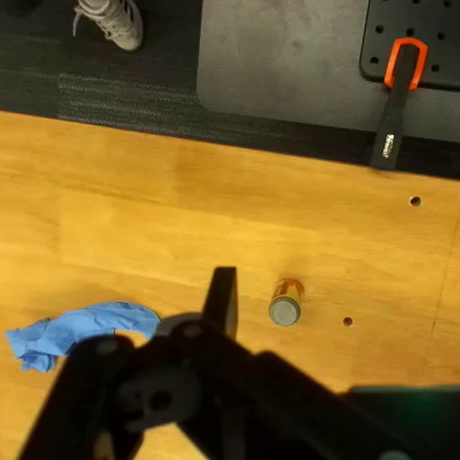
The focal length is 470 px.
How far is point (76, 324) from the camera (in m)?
0.485
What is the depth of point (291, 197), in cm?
45.2
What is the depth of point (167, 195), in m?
0.470
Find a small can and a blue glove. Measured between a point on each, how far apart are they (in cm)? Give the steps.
Small can: at (284, 305), depth ≈ 41.4 cm
Blue glove: at (43, 340), depth ≈ 48.3 cm
Gap across the image ≈ 25.3 cm
Depth gap = 48.3 - 41.4 = 6.9 cm
Total distance = sqrt(gap across the image^2 + depth gap^2) = sqrt(25.3^2 + 6.9^2) = 26.2 cm
